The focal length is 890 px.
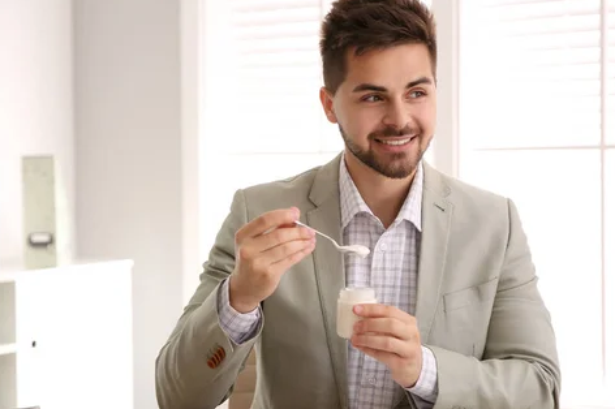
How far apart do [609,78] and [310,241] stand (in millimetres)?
1723

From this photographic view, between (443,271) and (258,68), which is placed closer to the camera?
(443,271)

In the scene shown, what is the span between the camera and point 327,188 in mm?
1931

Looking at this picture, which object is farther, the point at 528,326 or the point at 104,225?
the point at 104,225

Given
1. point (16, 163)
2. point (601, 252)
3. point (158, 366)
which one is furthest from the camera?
point (16, 163)

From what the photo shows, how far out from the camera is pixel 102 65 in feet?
12.3

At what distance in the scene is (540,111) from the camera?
303cm

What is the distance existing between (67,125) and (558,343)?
2173 mm

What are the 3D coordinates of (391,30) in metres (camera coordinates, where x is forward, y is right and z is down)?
(1.84, 0.17, -0.36)

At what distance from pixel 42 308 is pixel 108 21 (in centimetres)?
133

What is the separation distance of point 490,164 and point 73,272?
1.51 meters

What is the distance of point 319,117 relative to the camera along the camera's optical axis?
11.2 ft

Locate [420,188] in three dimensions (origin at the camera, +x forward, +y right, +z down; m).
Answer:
(1.93, 0.24, -0.04)

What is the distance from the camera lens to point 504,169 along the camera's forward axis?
3089 millimetres

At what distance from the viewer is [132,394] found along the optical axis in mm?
3434

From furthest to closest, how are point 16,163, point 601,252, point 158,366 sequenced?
1. point 16,163
2. point 601,252
3. point 158,366

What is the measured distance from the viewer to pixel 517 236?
1.90 metres

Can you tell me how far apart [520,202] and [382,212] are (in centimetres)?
125

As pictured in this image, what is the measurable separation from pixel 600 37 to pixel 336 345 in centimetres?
166

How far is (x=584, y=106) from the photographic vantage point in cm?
295

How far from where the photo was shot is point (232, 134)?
360cm

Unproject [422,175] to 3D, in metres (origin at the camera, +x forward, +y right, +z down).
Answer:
(1.95, 0.25, -0.06)
